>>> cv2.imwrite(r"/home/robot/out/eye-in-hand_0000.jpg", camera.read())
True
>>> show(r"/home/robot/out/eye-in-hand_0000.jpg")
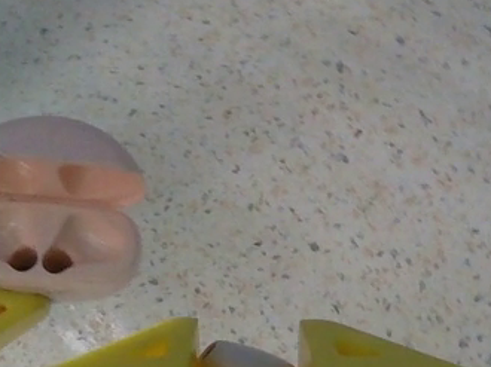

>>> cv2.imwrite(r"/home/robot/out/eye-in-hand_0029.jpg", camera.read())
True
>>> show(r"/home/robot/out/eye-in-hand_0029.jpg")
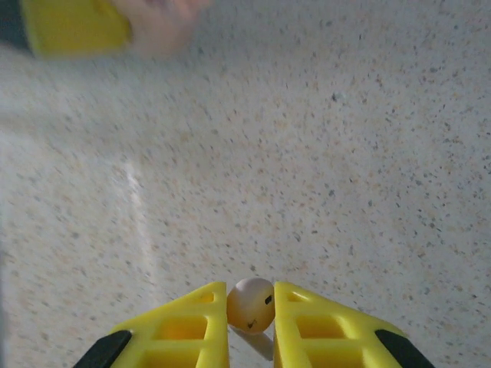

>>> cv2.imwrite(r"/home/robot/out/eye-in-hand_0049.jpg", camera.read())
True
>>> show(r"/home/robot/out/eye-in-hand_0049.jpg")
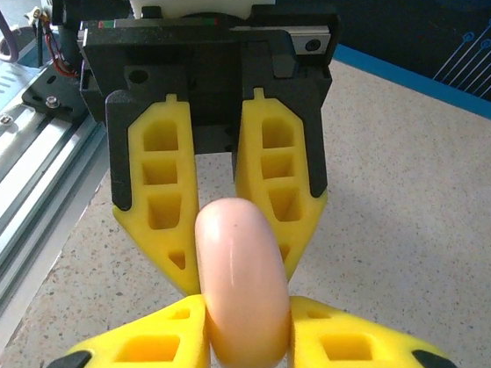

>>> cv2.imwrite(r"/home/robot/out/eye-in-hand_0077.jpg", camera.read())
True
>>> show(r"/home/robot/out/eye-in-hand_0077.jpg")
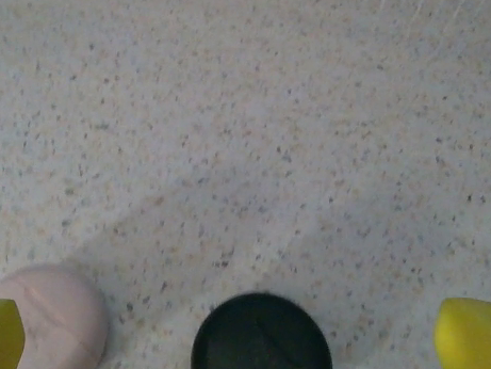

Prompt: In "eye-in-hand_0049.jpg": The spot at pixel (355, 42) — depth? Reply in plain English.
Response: I'd say 0.689 m.

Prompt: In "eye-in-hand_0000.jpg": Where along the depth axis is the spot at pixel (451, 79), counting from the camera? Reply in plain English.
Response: Maybe 0.225 m.

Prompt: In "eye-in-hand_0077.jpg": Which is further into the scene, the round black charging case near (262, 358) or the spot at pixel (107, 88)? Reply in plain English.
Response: The spot at pixel (107, 88) sits farther back.

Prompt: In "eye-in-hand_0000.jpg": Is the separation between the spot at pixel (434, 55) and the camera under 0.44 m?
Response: yes

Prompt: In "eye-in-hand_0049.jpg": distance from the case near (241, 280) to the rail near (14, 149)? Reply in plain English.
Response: They're about 0.366 m apart.

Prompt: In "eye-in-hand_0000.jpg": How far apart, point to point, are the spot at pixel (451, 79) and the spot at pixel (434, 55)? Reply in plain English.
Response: Around 0.012 m, point to point.

